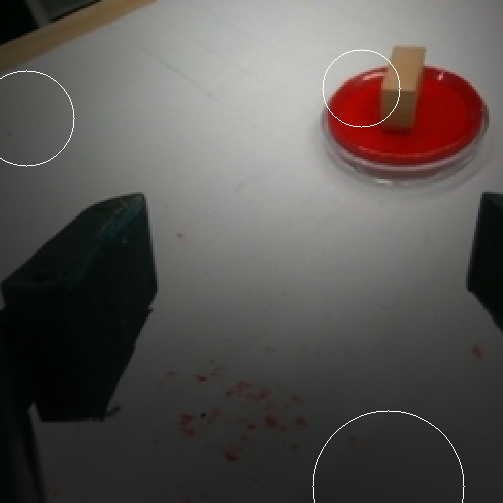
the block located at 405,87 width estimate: 1.6 cm
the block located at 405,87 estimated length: 4.2 cm
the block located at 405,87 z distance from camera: 20.0 cm
